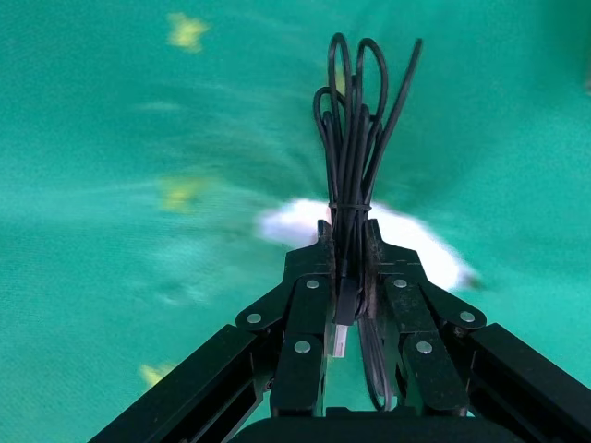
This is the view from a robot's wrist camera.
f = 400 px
From the camera's point of view, which is nearer: the spot at (42, 137) or the spot at (397, 80)?
Answer:
spot at (42, 137)
Find the depth of the spot at (124, 68). (in cm)
Answer:
14.7
Does the spot at (219, 186) sit beyond the 7 cm mark from the camera?
Answer:
Yes.
Please verify whether the lens is less than 10 cm from the spot at (148, 416).
Answer:
Yes.
Is it the spot at (474, 101) or the spot at (219, 317) that's farther from the camera?
Answer:
spot at (474, 101)
For the log: distance between the spot at (397, 80) and the spot at (474, 101), in cm?
Answer:
3.9
